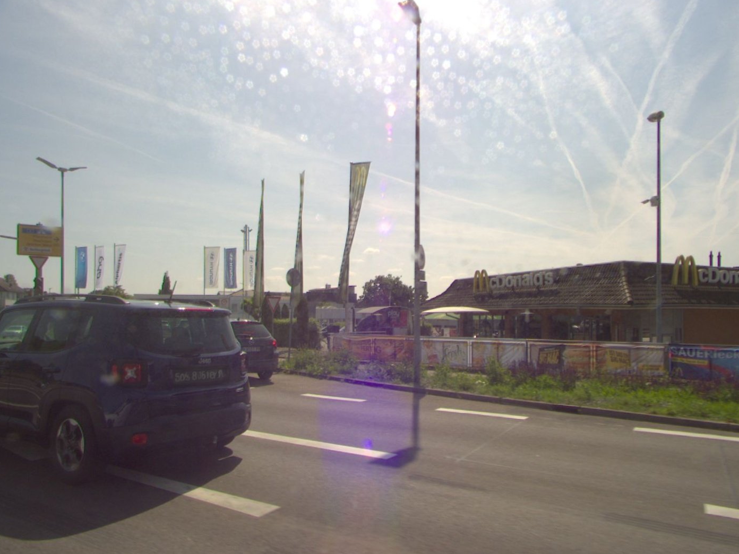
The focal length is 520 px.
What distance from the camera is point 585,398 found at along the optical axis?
29.4 ft

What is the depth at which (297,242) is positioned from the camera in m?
27.1

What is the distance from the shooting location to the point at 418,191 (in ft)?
42.4

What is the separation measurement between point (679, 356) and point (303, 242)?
18.5 m

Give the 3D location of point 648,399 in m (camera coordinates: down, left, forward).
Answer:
(1.93, -4.54, 8.39)

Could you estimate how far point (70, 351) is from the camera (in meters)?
5.26

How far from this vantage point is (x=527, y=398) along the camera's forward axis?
30.2 ft

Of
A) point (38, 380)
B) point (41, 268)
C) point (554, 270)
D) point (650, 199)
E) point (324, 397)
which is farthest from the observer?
point (41, 268)

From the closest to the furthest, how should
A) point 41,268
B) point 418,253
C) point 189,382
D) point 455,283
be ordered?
point 189,382, point 418,253, point 41,268, point 455,283

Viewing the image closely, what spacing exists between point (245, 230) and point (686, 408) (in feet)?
173

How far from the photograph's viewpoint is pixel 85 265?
47438mm

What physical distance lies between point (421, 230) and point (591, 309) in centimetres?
1097

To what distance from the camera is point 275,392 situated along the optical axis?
1058cm

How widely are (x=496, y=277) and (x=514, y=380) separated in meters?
19.4

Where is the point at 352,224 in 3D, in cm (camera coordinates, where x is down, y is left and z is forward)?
(-247, 82, 2562)

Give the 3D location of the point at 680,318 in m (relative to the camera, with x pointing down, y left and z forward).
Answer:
(1.64, -12.84, 21.42)

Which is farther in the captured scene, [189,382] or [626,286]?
[626,286]

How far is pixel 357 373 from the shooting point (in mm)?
13591

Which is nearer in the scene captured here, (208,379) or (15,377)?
(208,379)

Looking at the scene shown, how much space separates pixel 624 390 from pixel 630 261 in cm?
1309

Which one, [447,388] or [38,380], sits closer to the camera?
[38,380]

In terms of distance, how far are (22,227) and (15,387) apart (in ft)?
85.2

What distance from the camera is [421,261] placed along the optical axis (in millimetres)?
12695
